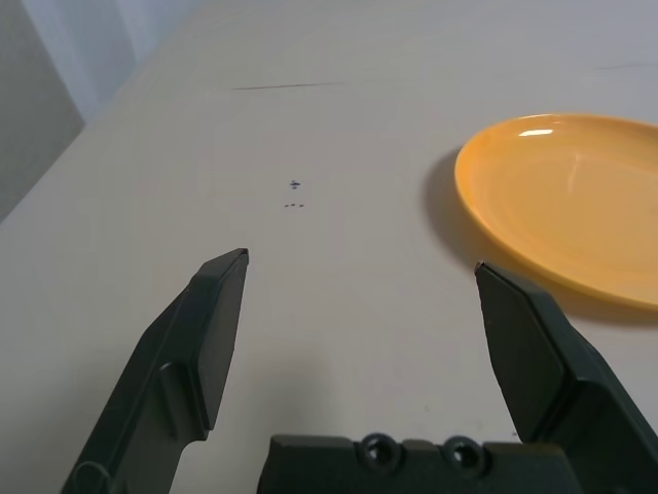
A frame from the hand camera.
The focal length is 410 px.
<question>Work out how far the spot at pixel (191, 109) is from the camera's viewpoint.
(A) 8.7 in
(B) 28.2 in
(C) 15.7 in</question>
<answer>(C) 15.7 in</answer>
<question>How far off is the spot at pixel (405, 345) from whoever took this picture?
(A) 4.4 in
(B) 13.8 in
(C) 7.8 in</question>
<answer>(C) 7.8 in</answer>
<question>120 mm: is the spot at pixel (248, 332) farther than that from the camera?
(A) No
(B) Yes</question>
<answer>(B) Yes</answer>
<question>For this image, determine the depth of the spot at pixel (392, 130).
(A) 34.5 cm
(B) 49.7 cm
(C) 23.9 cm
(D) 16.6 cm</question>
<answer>(A) 34.5 cm</answer>
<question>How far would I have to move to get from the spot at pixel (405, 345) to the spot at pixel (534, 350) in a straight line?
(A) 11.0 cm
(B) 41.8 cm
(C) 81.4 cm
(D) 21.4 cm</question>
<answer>(A) 11.0 cm</answer>
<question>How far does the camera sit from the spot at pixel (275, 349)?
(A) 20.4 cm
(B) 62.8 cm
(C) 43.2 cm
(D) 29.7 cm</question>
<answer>(A) 20.4 cm</answer>
